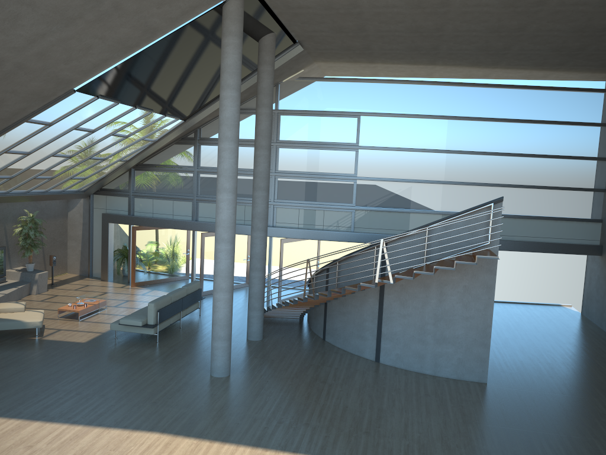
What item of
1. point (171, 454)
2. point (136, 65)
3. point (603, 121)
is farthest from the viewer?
point (603, 121)

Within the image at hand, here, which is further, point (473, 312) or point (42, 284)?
point (42, 284)

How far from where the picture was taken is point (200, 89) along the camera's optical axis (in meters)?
12.9

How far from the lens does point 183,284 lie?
1772cm

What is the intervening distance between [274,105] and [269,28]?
14.8 feet

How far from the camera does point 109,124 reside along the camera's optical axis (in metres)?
12.3

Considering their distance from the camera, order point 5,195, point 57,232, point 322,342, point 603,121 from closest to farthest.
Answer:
1. point 322,342
2. point 5,195
3. point 603,121
4. point 57,232

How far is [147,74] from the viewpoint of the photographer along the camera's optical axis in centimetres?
1066

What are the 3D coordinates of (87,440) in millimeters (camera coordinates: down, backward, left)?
(2987, -7368, 3029)

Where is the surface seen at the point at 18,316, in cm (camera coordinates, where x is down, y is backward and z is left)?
(197, -1168, 634)

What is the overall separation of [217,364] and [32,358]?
375 centimetres

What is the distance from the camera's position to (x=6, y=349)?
10.8 m

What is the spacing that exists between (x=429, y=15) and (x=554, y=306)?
11182 mm

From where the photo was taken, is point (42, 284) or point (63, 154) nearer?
point (63, 154)

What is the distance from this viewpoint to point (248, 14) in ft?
33.2

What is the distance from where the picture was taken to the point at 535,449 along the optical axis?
775 centimetres

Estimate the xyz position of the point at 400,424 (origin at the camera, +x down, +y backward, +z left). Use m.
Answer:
(3.12, -8.32, -1.54)

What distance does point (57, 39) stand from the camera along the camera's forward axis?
26.5 feet

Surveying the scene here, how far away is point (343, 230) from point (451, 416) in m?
7.67

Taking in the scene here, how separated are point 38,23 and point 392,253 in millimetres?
7354

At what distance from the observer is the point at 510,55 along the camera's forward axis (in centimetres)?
1323

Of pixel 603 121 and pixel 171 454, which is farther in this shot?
pixel 603 121

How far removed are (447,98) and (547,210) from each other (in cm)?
440
